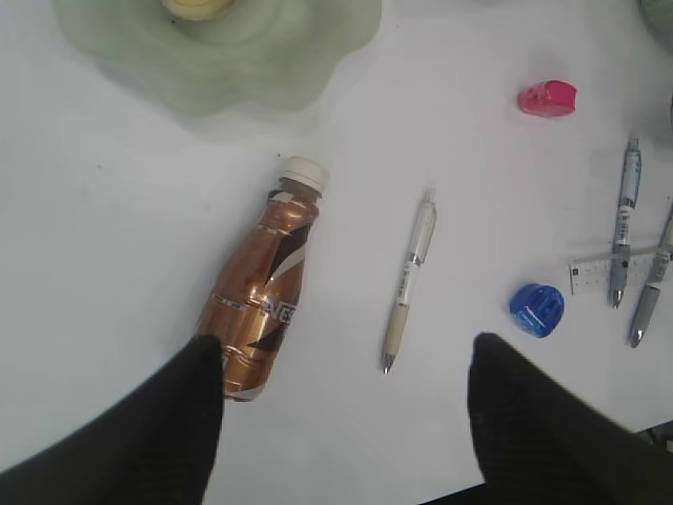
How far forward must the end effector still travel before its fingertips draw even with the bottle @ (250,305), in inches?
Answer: 7.4 in in the pointing direction.
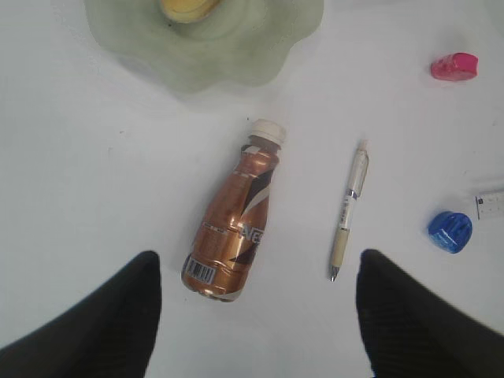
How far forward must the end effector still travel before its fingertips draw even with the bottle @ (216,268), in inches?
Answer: 7.0 in in the pointing direction.
